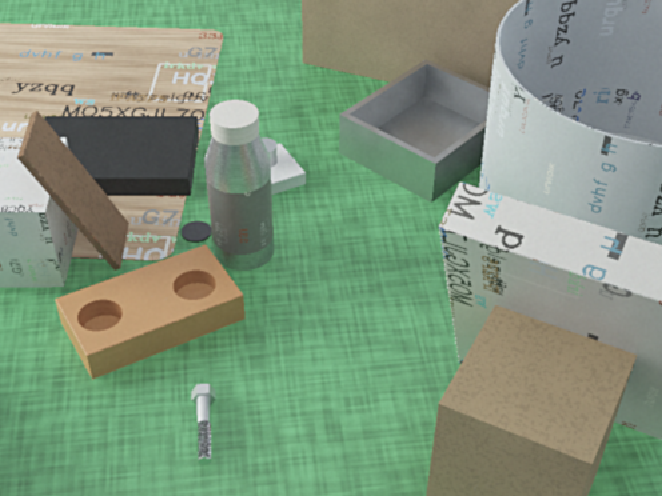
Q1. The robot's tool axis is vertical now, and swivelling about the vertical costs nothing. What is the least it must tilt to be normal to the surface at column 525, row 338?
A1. Roughly 0 deg.

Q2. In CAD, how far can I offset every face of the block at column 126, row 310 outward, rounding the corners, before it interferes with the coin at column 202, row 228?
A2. Roughly 0.028 m.

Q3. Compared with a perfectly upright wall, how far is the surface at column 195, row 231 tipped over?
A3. Roughly 90 deg.

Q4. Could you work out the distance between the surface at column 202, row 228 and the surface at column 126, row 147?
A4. Roughly 0.099 m.

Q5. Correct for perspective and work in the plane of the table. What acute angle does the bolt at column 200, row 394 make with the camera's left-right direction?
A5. Roughly 84 deg.

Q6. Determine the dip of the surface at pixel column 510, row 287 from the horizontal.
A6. Roughly 68 deg.

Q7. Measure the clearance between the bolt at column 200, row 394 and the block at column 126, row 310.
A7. Roughly 0.044 m.

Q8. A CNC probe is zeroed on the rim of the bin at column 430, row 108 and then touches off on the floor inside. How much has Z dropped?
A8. Roughly 0.031 m.

